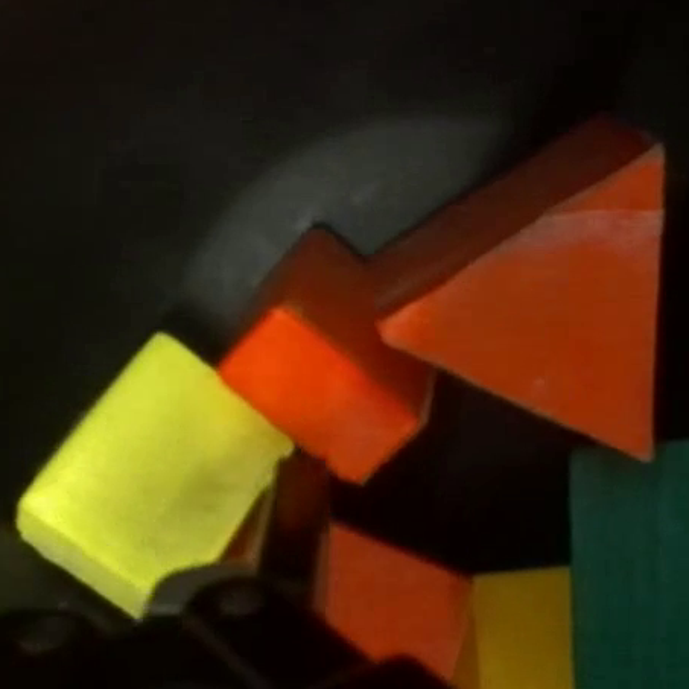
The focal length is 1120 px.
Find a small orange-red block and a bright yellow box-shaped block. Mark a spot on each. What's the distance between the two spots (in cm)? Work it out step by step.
Small orange-red block: pixel (335, 384), depth ≈ 16.3 cm
Bright yellow box-shaped block: pixel (157, 472), depth ≈ 16.6 cm
Difference across the image ≈ 3.0 cm
Depth difference = 16.6 − 16.3 = 0.3 cm
Distance = √(difference across the image² + depth difference²) = √(3.0² + 0.3²) = 3.0 cm
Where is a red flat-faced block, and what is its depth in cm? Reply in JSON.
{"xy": [391, 600], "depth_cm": 17.8}
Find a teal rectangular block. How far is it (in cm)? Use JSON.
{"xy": [668, 580], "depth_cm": 16.5}
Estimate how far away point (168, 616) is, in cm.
11.7
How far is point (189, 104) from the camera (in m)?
0.17
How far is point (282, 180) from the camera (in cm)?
18.7
